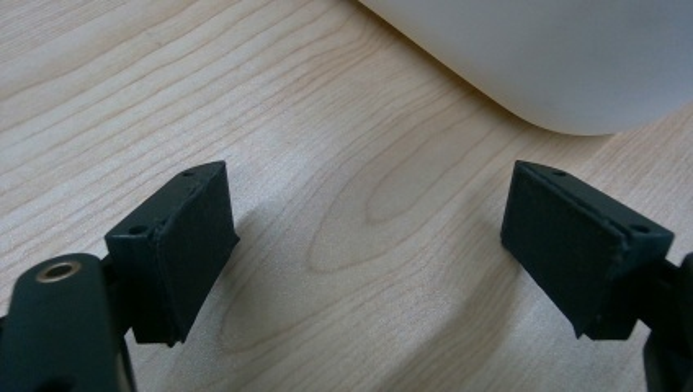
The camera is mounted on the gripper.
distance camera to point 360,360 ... 9 centimetres
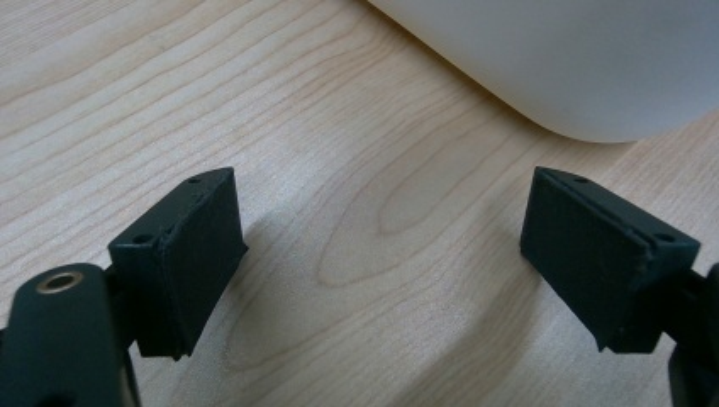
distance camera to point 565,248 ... 8 centimetres
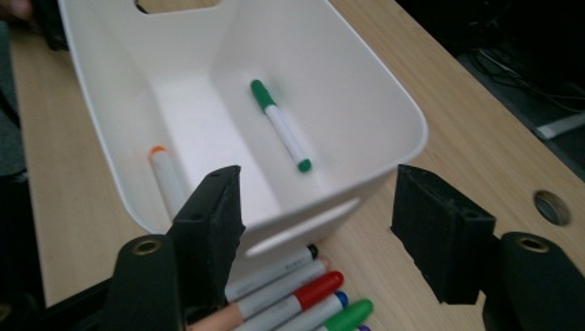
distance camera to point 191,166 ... 30 centimetres
